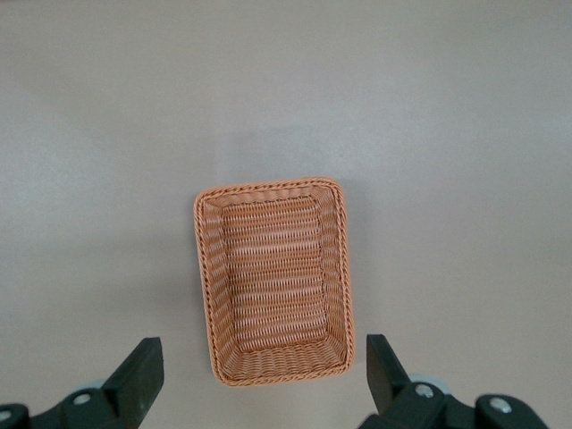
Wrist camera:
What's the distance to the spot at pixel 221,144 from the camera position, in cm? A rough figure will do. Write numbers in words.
sixty-one centimetres
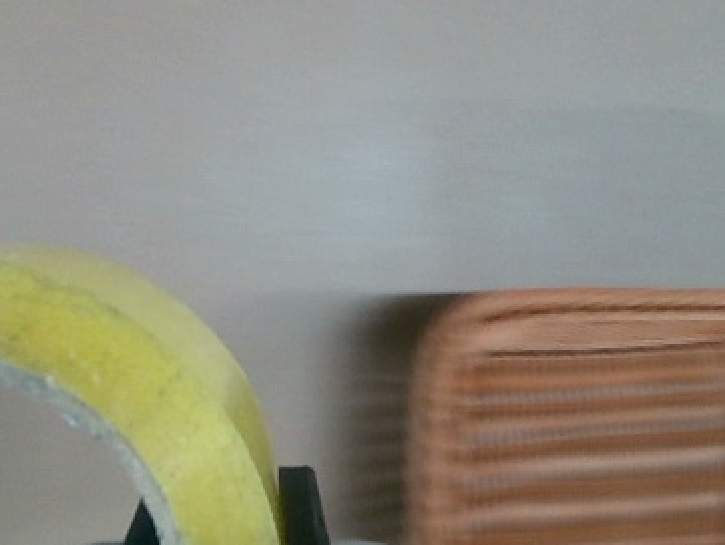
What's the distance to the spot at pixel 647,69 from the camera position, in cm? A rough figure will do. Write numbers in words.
forty-three centimetres
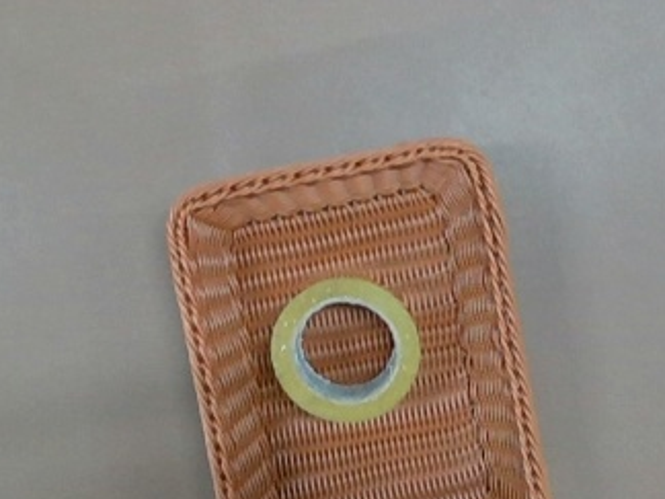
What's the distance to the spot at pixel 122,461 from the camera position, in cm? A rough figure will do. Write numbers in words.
sixty-seven centimetres
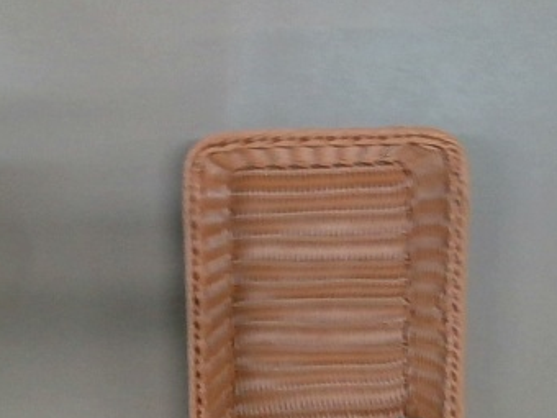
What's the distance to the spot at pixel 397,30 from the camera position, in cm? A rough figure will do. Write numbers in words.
sixty centimetres
